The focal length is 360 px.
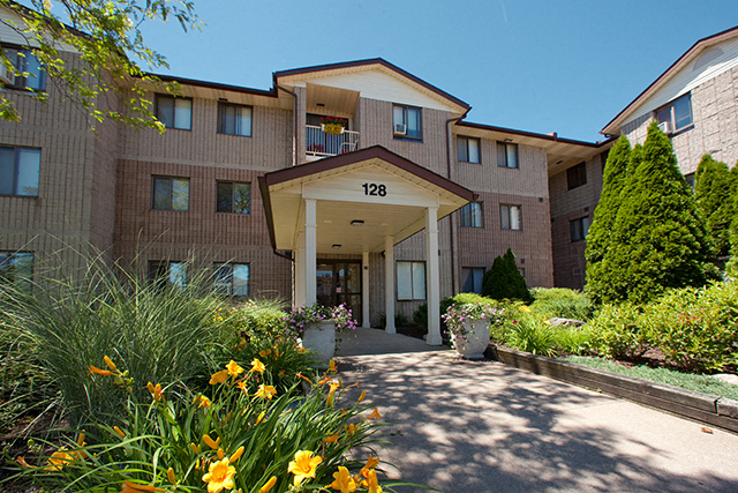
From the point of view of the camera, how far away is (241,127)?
42.0ft

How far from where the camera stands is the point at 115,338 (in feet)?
8.27

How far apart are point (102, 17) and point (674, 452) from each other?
826 centimetres

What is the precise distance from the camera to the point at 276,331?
5.59 m

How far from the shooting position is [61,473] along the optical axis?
1426 millimetres

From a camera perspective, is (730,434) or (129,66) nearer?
(730,434)

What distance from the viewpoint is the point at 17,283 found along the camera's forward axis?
2764 mm

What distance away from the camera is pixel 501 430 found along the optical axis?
3.29 meters

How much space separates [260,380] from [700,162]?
16.2 m

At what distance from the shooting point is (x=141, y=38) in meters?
5.80

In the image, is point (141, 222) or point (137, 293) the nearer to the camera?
point (137, 293)

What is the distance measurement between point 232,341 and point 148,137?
10.5 metres

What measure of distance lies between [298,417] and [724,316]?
506 centimetres

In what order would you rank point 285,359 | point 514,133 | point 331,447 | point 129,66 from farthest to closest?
1. point 514,133
2. point 129,66
3. point 285,359
4. point 331,447

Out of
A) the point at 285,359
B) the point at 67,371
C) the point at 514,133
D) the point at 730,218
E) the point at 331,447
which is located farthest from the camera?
the point at 514,133

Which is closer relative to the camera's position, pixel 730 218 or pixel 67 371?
pixel 67 371

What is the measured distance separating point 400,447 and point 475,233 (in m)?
12.5

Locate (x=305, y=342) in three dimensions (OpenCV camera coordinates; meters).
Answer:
(-1.07, 1.60, 6.07)

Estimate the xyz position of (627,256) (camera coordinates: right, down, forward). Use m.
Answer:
(4.61, 0.19, 6.48)

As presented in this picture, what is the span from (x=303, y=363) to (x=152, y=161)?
1044cm

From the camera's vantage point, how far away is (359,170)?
286 inches

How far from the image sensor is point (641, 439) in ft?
9.96

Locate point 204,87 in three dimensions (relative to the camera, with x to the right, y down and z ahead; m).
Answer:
(-5.32, -5.15, 11.78)
